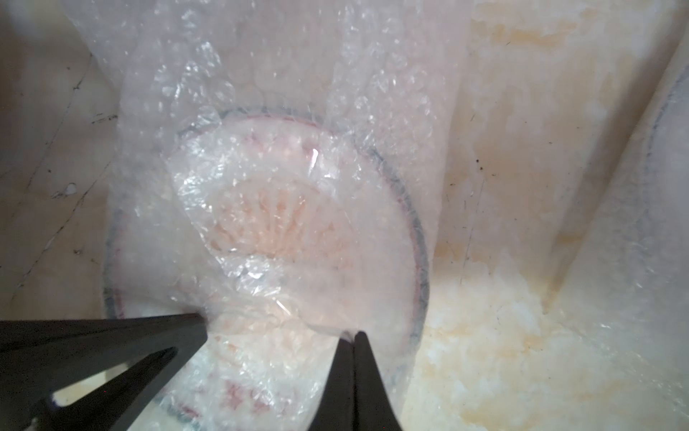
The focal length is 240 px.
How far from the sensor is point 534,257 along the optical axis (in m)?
0.171

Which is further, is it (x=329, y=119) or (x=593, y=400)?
(x=593, y=400)

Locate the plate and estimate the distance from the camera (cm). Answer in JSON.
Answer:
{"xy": [298, 231], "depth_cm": 14.5}

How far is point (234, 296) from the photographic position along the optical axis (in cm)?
14.5

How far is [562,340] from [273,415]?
20.4 cm

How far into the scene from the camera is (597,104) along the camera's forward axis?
6.92 inches

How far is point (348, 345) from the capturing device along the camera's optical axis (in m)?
0.087

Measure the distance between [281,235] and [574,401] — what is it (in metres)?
0.236

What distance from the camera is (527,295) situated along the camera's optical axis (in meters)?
0.171

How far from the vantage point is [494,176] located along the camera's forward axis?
0.554ft

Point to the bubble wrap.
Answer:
(261, 74)

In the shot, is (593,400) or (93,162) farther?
(593,400)

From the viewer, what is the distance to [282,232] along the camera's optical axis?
5.70 inches

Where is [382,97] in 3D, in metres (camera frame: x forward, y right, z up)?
(0.150, 0.023, 0.067)

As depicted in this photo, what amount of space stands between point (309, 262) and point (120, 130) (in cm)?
13.7

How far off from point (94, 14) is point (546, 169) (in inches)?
11.97

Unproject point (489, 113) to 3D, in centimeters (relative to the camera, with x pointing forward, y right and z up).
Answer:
(16.9, 10.1, 6.4)

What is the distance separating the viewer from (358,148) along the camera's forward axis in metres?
0.148

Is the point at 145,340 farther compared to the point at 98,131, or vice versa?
the point at 98,131
